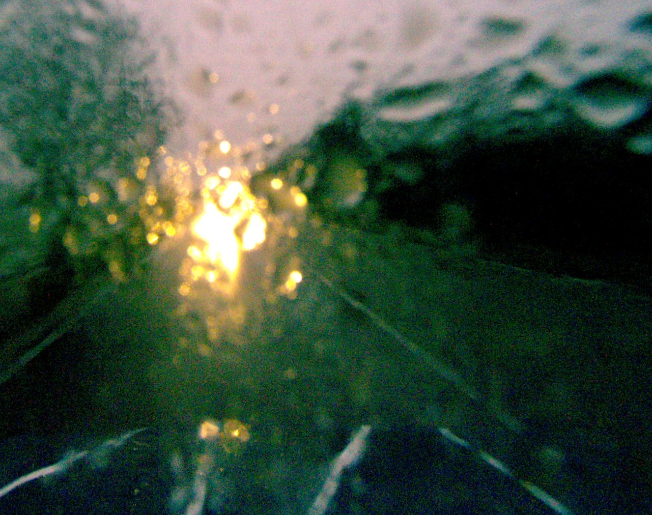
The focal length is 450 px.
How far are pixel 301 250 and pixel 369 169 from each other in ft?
62.8

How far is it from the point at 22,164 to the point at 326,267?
39.1 feet

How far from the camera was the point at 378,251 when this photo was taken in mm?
13587

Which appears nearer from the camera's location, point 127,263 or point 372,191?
point 127,263

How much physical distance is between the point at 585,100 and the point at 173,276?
18899 millimetres

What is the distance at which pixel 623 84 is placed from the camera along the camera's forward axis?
70.4 ft

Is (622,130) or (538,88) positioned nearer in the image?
(622,130)

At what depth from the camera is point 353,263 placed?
37.6ft

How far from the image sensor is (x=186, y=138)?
32.8m

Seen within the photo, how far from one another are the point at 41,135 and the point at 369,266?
495 inches

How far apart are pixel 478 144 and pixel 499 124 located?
1506 millimetres

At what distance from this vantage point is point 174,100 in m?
32.6

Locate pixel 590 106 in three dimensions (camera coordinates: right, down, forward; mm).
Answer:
(10518, -6437, 21237)

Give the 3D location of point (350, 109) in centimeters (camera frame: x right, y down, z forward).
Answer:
(189, -1402, 4268)

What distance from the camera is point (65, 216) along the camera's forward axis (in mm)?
14852

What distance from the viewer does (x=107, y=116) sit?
57.1ft

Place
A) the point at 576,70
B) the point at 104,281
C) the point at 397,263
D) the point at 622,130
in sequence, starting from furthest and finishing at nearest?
the point at 576,70 > the point at 622,130 > the point at 397,263 > the point at 104,281

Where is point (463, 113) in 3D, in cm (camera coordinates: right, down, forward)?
(583, -652, 2151)

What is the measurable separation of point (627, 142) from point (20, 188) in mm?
15367

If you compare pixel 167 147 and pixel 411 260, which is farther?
pixel 167 147

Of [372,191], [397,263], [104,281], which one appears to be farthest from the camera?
[372,191]

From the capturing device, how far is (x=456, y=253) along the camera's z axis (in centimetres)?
1278

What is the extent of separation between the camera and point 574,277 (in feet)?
31.2
